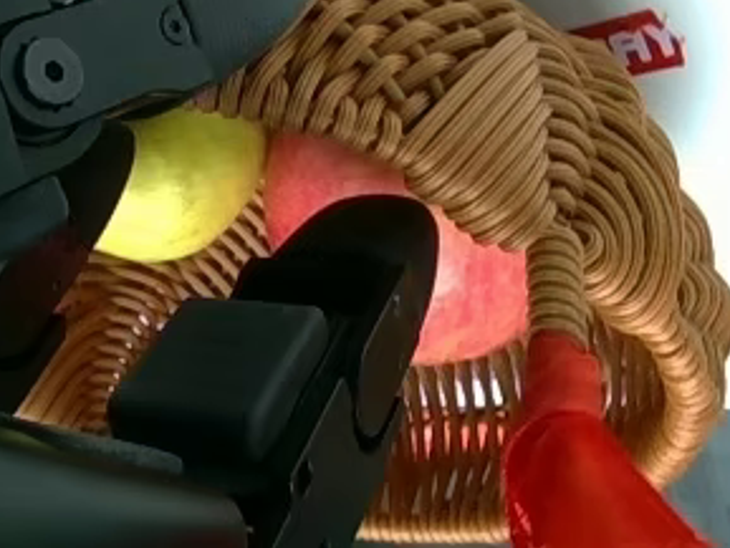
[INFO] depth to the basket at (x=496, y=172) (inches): 6.3
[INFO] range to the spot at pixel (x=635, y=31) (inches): 9.8
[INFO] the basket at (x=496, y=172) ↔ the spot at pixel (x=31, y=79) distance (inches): 3.5
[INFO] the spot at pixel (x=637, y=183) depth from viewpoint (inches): 7.3
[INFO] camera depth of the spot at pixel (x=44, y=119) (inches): 3.6
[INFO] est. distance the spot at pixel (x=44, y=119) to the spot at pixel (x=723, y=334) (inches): 6.4
